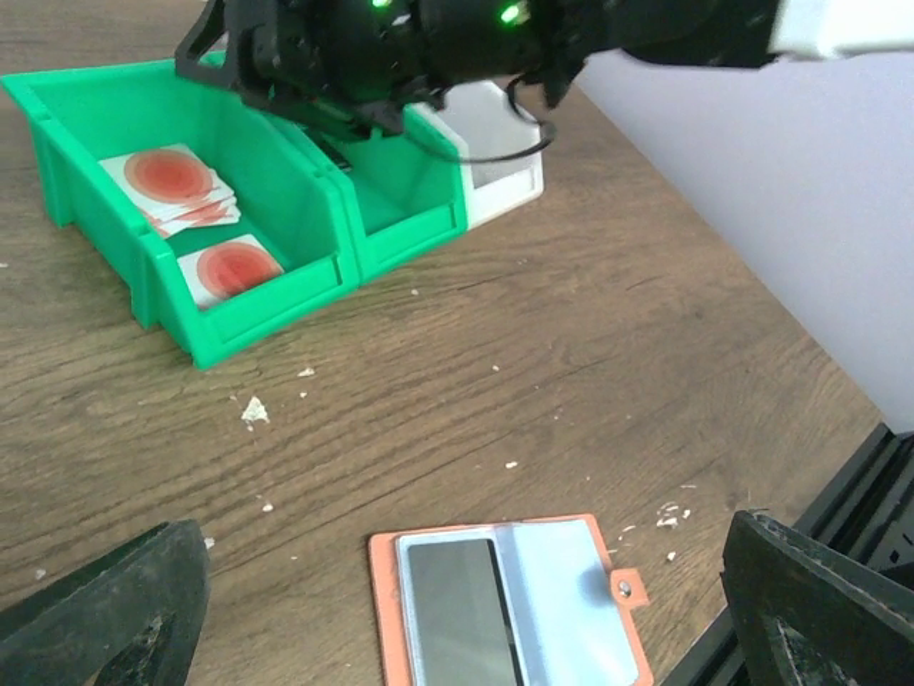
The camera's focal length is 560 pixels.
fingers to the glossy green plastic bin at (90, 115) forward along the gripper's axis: 29.2 cm
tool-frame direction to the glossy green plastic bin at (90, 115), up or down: up
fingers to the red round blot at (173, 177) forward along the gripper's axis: 32.1 cm
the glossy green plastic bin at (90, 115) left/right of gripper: left
